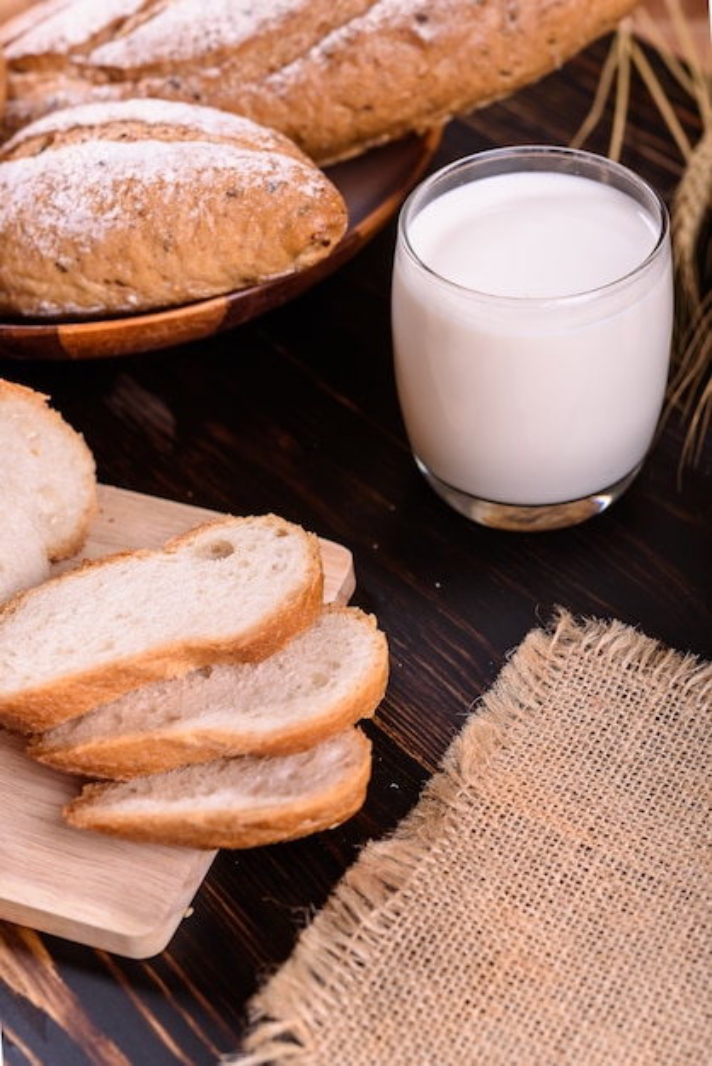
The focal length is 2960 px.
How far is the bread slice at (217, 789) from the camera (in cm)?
78.3
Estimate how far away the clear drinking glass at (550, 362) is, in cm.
84.4
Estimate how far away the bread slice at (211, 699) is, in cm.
79.6
